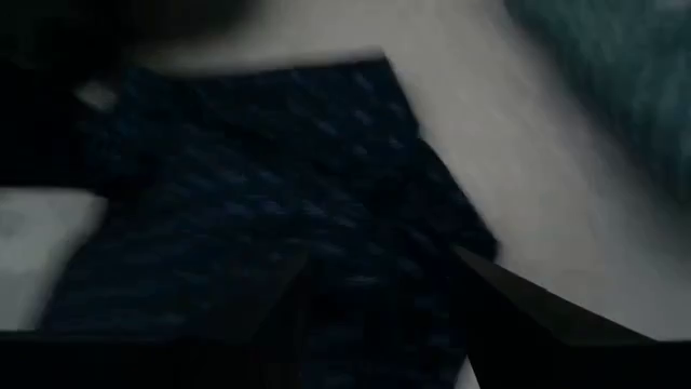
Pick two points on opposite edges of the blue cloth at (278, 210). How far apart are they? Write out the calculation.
True span ≈ 23.9 cm
Edge pixels: (81, 173), (496, 251)
Span in pixels = √((496 − 81)² + (251 − 173)²) = 422 px
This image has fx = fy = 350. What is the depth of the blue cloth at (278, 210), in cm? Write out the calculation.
Depth = focal length × true span / span in pixels = 350 × 23.9 / 422 = 19.8 cm
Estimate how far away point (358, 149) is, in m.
0.201
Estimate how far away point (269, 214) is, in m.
0.210
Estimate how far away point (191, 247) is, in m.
0.220
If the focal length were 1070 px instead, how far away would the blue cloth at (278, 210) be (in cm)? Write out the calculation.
Depth = focal length × true span / span in pixels = 1070 × 23.9 / 422 = 60.6 cm
